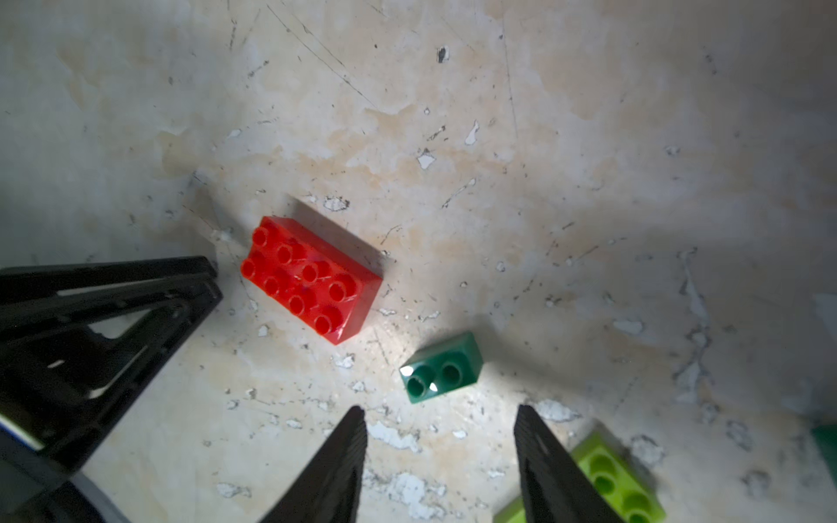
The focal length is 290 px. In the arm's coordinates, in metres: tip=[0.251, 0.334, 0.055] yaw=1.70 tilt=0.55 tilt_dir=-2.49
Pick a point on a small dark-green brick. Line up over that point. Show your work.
Small dark-green brick: at (442, 366)
Going straight down, the gripper lands at: (449, 391)
Error right in the picture ≈ -0.003 m
Error up in the picture ≈ 0.009 m
Picture right, in the arm's axes = (cos(yaw), sin(yaw)) = (cos(1.70), sin(1.70)) = (-0.129, 0.992)
Picture up, in the arm's axes = (-sin(yaw), cos(yaw)) = (-0.992, -0.129)
Move = error right · picture right + error up · picture up = -0.003 · (-0.129, 0.992) + 0.009 · (-0.992, -0.129) = (-0.009, -0.004) m
New position = tip + move = (0.251, 0.334) + (-0.009, -0.004) = (0.242, 0.330) m
Length of the move = √((-0.009)² + (-0.004)²) = 0.010 m
Lined up before the move (within 0.02 m)? 0.010 < 0.02, so yes
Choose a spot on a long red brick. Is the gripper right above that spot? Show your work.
Long red brick: at (312, 278)
Going straight down, the gripper lands at: (449, 391)
Error right in the picture ≈ -0.065 m
Error up in the picture ≈ 0.041 m
Picture right, in the arm's axes = (cos(yaw), sin(yaw)) = (cos(1.70), sin(1.70)) = (-0.129, 0.992)
Picture up, in the arm's axes = (-sin(yaw), cos(yaw)) = (-0.992, -0.129)
Move = error right · picture right + error up · picture up = -0.065 · (-0.129, 0.992) + 0.041 · (-0.992, -0.129) = (-0.032, -0.070) m
New position = tip + move = (0.251, 0.334) + (-0.032, -0.070) = (0.219, 0.264) m
Length of the move = √((-0.032)² + (-0.070)²) = 0.077 m
Lined up (within 0.02 m)? 0.077 ≥ 0.02, so no
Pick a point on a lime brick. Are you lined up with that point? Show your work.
Lime brick: at (612, 476)
Going straight down, the gripper lands at: (449, 391)
Error right in the picture ≈ 0.060 m
Error up in the picture ≈ -0.026 m
Picture right, in the arm's axes = (cos(yaw), sin(yaw)) = (cos(1.70), sin(1.70)) = (-0.129, 0.992)
Picture up, in the arm's axes = (-sin(yaw), cos(yaw)) = (-0.992, -0.129)
Move = error right · picture right + error up · picture up = 0.060 · (-0.129, 0.992) + (-0.026) · (-0.992, -0.129) = (0.018, 0.063) m
New position = tip + move = (0.251, 0.334) + (0.018, 0.063) = (0.269, 0.397) m
Length of the move = √(0.018² + 0.063²) = 0.066 m
Lined up (within 0.02 m)? 0.066 ≥ 0.02, so no
